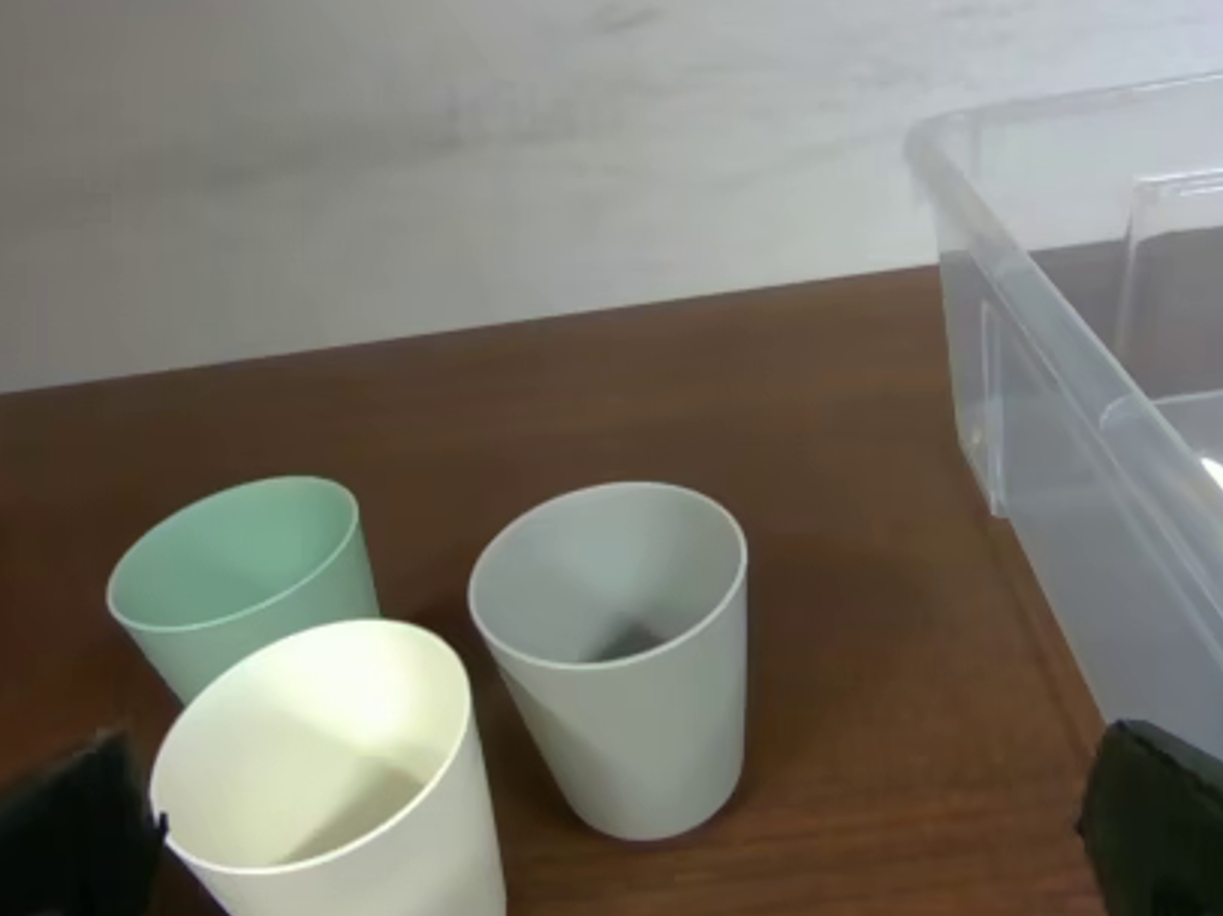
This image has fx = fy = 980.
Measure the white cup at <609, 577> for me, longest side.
4.0 inches
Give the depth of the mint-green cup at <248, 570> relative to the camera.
13.6 inches
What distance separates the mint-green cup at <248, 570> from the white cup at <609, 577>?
5.3 inches
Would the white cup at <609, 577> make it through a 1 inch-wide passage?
no
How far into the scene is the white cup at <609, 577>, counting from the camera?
12.2 inches
